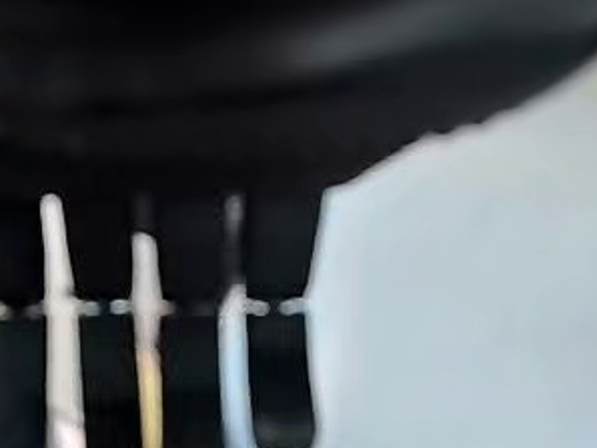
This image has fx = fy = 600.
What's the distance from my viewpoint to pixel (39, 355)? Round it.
10 cm
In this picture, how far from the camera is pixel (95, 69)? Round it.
5 cm
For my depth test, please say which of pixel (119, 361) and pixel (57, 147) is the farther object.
pixel (119, 361)
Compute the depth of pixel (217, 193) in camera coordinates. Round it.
8 cm
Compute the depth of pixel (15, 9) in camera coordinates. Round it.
5 cm
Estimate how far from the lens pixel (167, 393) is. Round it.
10 cm
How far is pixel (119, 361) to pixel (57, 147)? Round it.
5 cm
